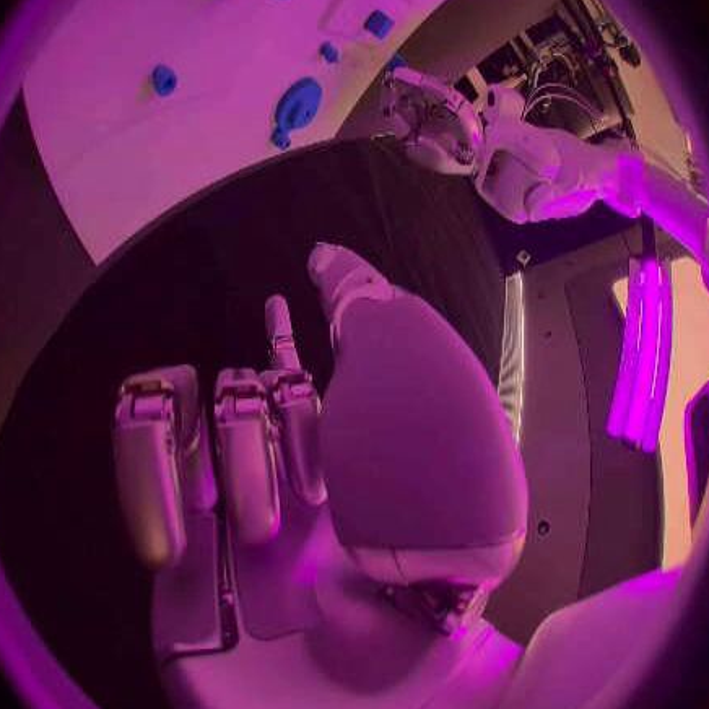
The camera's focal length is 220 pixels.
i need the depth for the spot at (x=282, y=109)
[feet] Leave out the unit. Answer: 0.5
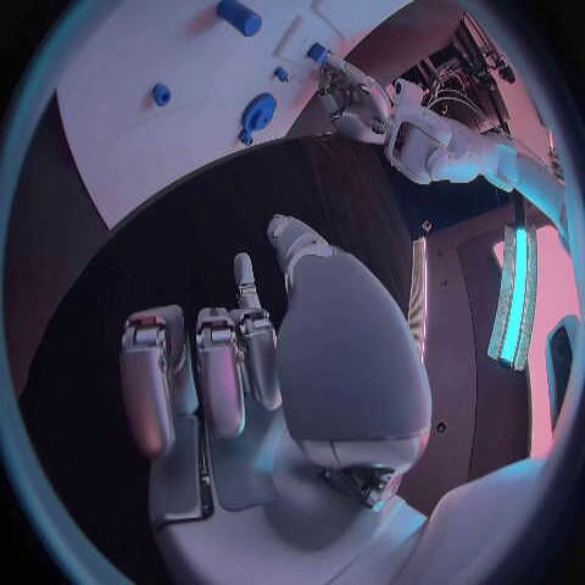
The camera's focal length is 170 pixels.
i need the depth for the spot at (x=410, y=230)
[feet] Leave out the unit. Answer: 7.2
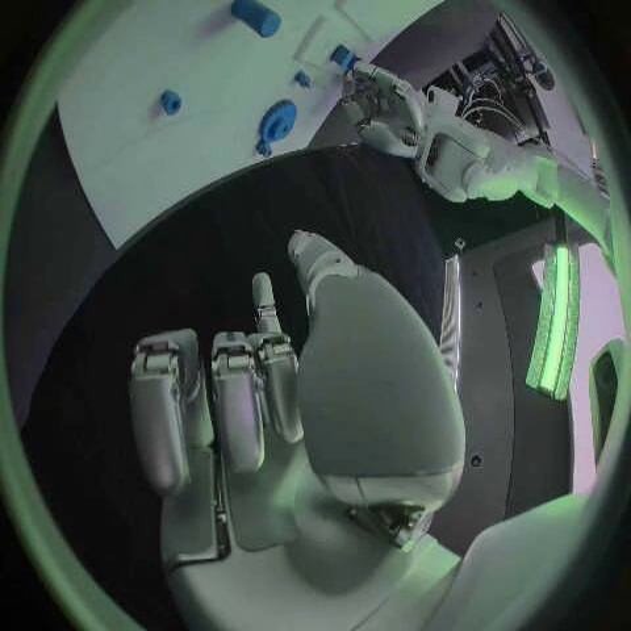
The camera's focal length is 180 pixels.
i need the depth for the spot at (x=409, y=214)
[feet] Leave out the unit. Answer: 5.1
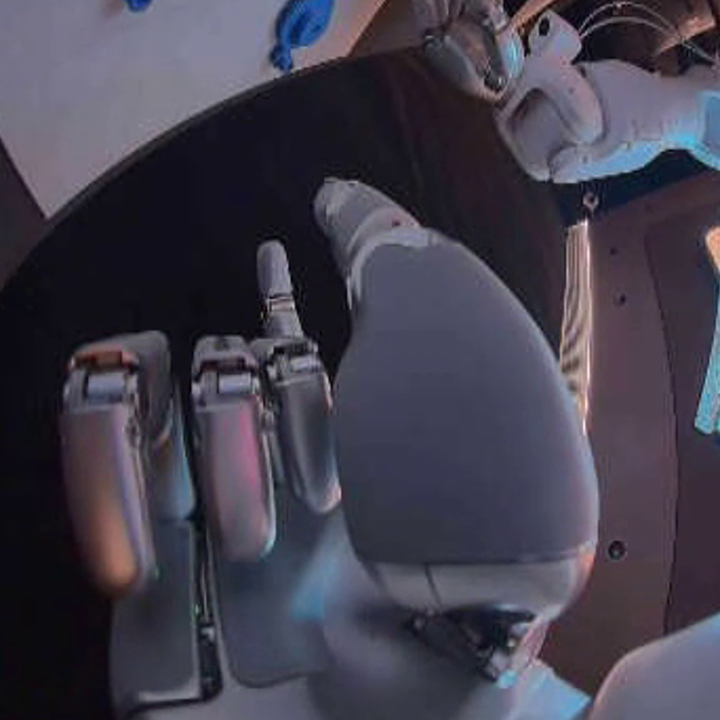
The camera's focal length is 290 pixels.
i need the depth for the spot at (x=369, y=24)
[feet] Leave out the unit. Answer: 0.8
